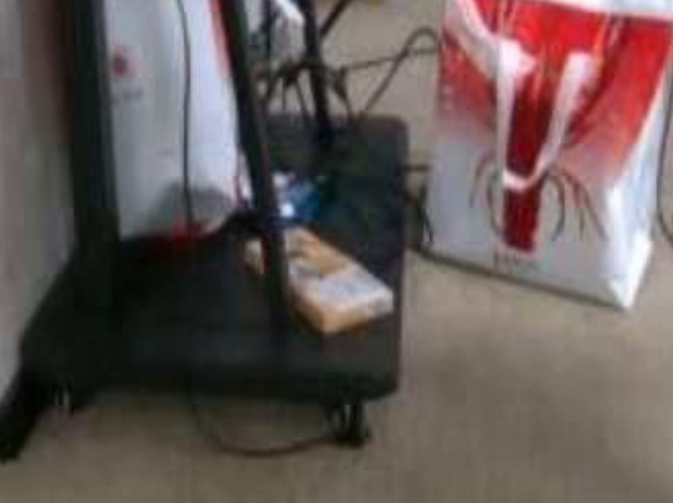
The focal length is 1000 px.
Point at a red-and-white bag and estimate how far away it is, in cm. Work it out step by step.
Location: (551, 56)
Edge pixels: (438, 116), (661, 143)
Size in pixels = √((661 - 438)² + (143 - 116)²) = 225 px
True size ≈ 26.9 cm
Depth = focal length · true size / size in pixels = 1000 · 26.9 / 225 = 119.6 cm
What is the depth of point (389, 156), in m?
1.426
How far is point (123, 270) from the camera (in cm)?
116.7
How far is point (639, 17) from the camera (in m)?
1.136
